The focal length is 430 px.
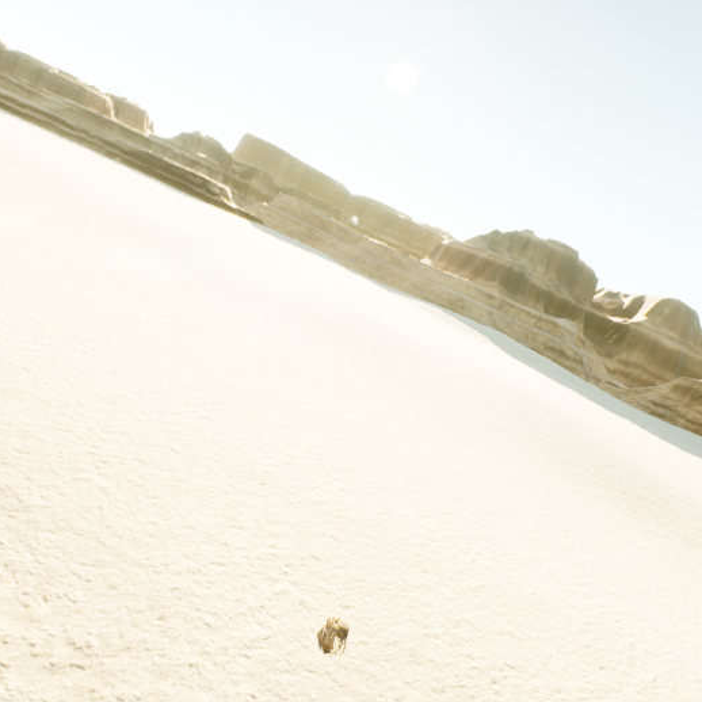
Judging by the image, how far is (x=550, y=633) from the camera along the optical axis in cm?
881

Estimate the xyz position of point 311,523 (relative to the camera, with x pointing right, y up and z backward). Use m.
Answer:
(-0.81, -3.42, -8.49)

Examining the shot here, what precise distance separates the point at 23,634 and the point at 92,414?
4.75 meters

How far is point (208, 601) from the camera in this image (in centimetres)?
587

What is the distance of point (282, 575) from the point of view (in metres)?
6.94

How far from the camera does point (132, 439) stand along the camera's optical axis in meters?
8.32

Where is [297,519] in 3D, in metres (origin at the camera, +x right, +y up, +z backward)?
(-1.07, -3.31, -8.41)

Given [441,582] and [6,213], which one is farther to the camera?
[6,213]

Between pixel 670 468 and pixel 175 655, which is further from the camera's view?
pixel 670 468

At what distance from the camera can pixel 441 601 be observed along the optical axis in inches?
322

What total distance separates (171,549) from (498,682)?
5.57 meters

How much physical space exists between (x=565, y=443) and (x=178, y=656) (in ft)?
85.0

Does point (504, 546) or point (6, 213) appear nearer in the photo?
point (504, 546)

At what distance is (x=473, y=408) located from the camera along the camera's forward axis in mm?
24235

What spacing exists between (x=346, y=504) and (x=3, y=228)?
58.9 feet

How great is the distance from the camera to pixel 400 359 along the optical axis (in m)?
27.9

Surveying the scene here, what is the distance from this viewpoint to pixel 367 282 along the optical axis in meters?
79.7

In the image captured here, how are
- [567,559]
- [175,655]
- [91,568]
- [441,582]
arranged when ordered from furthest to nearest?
[567,559]
[441,582]
[91,568]
[175,655]

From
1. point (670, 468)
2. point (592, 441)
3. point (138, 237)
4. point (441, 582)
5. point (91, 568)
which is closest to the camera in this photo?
point (91, 568)

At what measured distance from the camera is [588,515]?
53.7 ft

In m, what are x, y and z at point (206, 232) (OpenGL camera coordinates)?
(-15.76, 12.84, -46.27)

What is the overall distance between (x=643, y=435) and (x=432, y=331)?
24.1 metres

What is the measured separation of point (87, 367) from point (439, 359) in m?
28.2
